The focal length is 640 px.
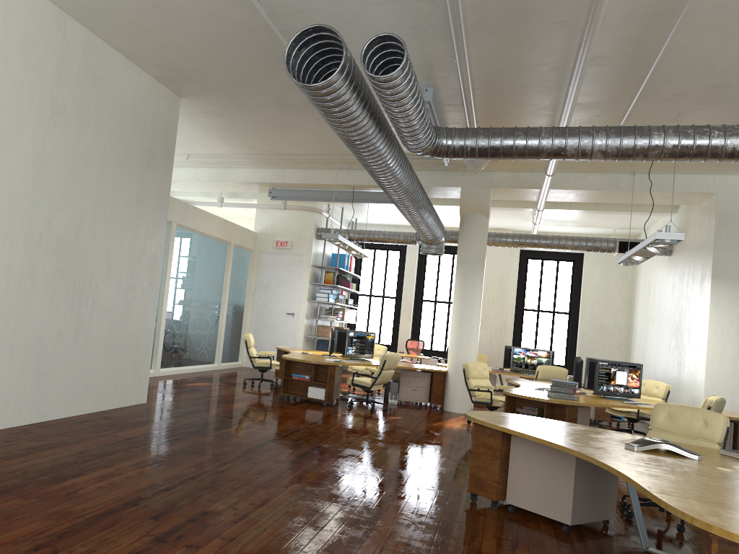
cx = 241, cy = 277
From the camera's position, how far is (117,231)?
26.6 feet

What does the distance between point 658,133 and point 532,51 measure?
1.46 m

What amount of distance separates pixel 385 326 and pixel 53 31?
20212 mm

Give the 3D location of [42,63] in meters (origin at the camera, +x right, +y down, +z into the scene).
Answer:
(-2.06, -2.21, 6.62)

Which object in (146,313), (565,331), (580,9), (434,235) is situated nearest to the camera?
(580,9)

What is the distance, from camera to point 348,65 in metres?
5.23

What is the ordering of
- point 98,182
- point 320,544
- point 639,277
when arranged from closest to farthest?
point 320,544 → point 98,182 → point 639,277

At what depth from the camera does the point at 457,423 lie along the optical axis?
34.0 feet

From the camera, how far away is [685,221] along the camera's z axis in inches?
474

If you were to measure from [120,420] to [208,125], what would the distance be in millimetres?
5272

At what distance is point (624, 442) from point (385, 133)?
373 cm

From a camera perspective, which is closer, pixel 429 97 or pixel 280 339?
pixel 429 97

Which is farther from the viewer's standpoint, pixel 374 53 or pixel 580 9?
pixel 580 9

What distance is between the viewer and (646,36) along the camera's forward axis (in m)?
6.05

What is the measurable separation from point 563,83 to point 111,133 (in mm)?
5336

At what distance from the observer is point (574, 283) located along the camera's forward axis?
17304 millimetres

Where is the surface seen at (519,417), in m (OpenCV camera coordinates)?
(2.60, 1.31, 5.99)

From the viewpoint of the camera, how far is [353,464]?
661 centimetres

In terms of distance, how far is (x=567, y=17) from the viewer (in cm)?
586

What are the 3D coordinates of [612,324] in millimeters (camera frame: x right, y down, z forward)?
(9683, 1235, 16718)

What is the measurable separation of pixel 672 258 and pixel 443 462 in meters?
8.80

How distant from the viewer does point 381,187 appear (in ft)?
29.3

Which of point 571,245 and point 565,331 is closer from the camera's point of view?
point 571,245
